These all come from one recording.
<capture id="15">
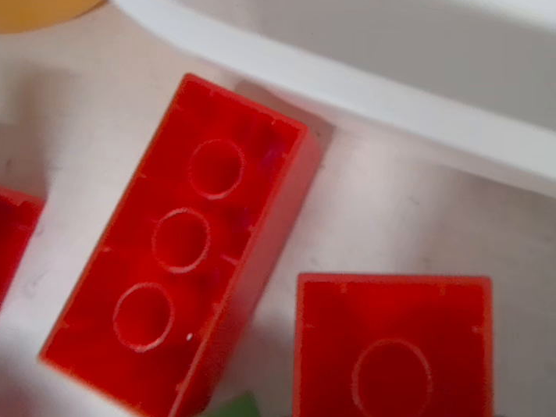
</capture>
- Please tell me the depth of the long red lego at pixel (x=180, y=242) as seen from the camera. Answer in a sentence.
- The camera sees the long red lego at pixel (x=180, y=242) at a depth of 4.8 inches.
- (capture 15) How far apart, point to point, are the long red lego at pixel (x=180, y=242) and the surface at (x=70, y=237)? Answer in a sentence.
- The segment joining the long red lego at pixel (x=180, y=242) and the surface at (x=70, y=237) has a length of 1.8 inches.
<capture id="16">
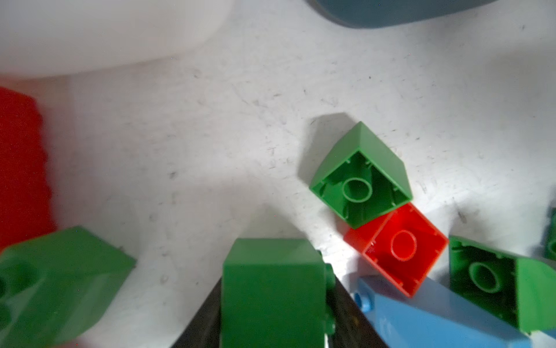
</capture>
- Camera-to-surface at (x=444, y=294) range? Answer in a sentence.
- From the viewpoint of this photo, the surface at (x=444, y=294) is 3.6 inches away.
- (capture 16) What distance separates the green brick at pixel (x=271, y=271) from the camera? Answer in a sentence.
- The green brick at pixel (x=271, y=271) is at a depth of 2.8 inches.
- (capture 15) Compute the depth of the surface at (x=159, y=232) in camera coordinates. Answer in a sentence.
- The z-distance from the camera to the surface at (x=159, y=232) is 4.9 inches.
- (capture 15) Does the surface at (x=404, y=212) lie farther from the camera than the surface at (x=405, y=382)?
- yes
